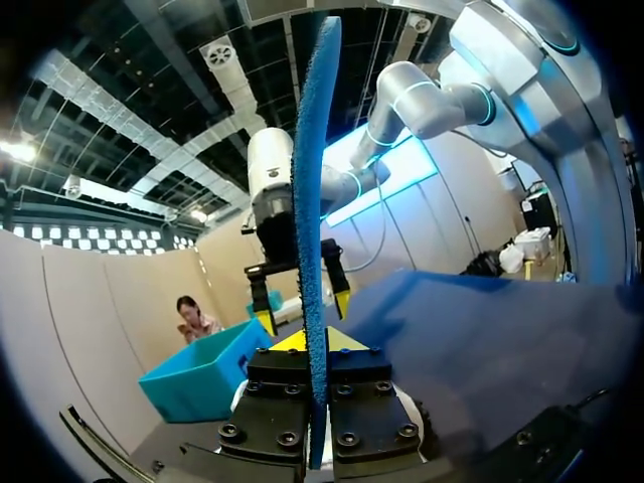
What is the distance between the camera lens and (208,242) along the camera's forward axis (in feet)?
8.224

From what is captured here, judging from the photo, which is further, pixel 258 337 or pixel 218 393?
pixel 258 337

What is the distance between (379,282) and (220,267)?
2.134 m

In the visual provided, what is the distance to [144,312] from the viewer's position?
4.968 ft

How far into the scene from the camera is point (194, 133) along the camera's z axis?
13.413ft

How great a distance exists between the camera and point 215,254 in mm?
2488

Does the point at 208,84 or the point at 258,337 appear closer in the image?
the point at 258,337

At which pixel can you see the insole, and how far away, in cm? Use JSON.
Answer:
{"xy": [312, 201], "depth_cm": 5.7}

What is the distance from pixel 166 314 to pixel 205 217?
6092 millimetres

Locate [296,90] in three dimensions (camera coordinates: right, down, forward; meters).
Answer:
(-0.613, -4.045, 4.397)

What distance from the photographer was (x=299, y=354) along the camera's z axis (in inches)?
3.24

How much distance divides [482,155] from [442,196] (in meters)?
0.924

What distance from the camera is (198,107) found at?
3466 millimetres

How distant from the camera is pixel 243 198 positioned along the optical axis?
702.5cm

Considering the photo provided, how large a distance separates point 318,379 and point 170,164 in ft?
20.588

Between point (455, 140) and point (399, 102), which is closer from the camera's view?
point (399, 102)

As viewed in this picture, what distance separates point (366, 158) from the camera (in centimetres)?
63.4

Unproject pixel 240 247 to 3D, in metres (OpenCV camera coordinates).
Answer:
(-0.947, 0.006, 2.432)
